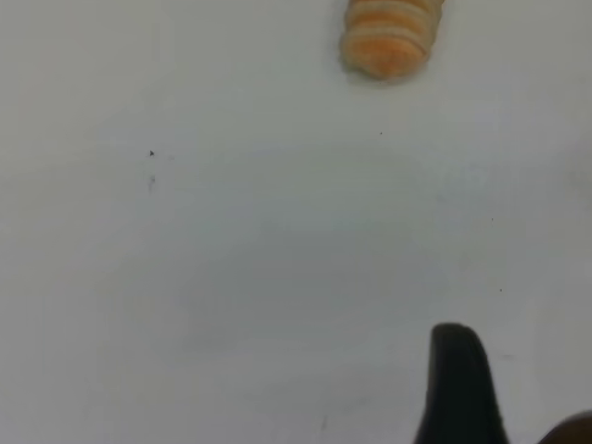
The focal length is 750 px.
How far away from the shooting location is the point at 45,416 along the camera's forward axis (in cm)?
43.8

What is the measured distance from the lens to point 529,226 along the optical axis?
1.526ft

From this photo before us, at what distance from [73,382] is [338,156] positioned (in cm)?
21.4

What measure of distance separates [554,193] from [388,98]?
12.9cm

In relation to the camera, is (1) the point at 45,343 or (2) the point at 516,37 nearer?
(1) the point at 45,343

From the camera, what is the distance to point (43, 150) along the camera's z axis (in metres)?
0.517

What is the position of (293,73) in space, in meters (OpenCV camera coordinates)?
(-0.002, -0.106, 0.530)

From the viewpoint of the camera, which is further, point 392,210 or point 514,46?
point 514,46

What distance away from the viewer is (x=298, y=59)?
535 millimetres

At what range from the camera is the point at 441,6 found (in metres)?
0.524

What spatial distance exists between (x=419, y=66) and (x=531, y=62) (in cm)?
8.3

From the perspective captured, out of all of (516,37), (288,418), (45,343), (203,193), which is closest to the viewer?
(288,418)

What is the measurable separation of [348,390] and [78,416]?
153mm

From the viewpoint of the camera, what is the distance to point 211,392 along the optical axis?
436mm

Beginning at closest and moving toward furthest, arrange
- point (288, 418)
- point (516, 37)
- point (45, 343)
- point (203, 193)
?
point (288, 418) → point (45, 343) → point (203, 193) → point (516, 37)

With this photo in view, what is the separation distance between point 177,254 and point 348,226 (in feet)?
0.357

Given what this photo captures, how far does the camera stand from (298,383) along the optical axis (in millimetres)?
434

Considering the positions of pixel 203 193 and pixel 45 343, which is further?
pixel 203 193

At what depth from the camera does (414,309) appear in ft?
1.468

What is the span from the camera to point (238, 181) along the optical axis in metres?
0.495

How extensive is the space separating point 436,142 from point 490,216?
0.064m

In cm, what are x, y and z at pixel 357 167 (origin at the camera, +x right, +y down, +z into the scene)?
(4.0, -3.6, 49.3)

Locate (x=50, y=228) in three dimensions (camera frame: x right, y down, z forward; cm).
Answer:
(-15.6, 0.4, 49.1)
